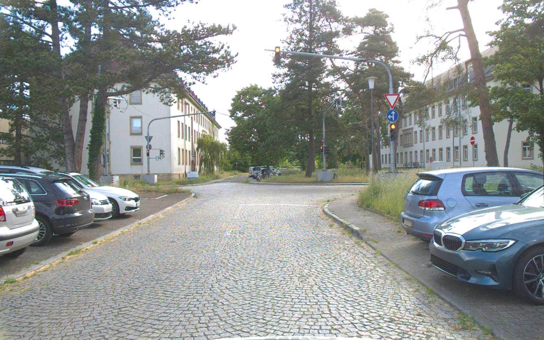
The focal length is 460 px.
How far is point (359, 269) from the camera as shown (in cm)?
706

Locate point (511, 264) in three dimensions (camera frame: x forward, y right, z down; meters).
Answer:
(5.13, 2.63, 1.04)

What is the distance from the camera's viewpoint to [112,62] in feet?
79.1

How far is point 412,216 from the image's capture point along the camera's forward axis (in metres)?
8.46

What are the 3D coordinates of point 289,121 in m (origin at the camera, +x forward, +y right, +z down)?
(48.26, 1.44, -4.63)

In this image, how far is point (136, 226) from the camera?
13.6 m

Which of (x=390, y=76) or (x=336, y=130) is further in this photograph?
(x=336, y=130)

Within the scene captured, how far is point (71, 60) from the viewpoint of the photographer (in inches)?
898

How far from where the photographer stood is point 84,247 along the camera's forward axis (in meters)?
9.92

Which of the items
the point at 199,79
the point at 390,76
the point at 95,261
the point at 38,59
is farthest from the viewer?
the point at 390,76

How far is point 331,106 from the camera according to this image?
41.5 metres

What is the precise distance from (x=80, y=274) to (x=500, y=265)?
5.83m

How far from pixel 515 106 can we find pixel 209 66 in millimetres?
20384

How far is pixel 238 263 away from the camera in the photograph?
7.43 meters

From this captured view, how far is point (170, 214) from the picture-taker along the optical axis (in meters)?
16.7

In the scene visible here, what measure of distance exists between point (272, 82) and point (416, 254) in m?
45.4

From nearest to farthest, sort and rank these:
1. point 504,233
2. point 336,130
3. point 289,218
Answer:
point 504,233 → point 289,218 → point 336,130

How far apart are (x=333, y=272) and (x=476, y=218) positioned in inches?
84.8

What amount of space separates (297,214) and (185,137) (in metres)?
53.8

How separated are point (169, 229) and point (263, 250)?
4.37m

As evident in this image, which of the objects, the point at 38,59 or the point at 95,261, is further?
the point at 38,59

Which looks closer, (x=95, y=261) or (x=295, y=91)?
(x=95, y=261)

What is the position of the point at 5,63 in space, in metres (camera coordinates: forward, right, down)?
(21.65, -12.83, -4.68)
